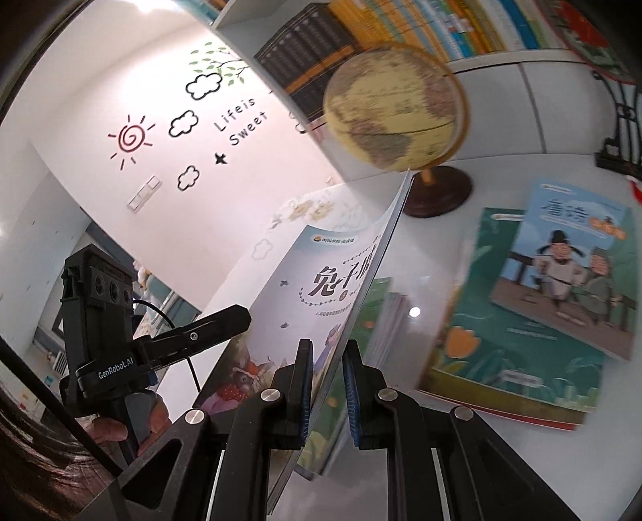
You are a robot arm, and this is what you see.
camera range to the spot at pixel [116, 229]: 38.5 inches
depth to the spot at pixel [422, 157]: 10.1 inches
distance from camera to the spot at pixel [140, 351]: 4.1 inches
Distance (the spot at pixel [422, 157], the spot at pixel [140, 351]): 13.0 inches
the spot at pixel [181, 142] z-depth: 44.3 inches
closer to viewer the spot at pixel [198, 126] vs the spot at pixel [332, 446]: The spot at pixel [332, 446]
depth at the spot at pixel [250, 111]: 54.3 inches
